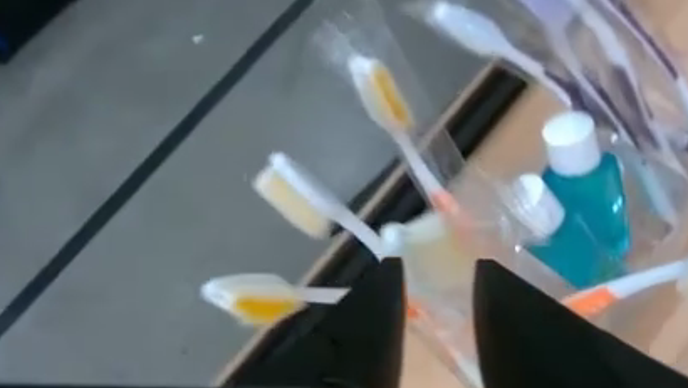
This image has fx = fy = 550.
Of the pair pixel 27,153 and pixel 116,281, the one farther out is pixel 27,153.
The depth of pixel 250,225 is 1.50 m.
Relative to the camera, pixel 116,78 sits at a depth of 2.03 m.
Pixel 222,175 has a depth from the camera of 1.62 m.
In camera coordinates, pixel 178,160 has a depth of 1.71 m.
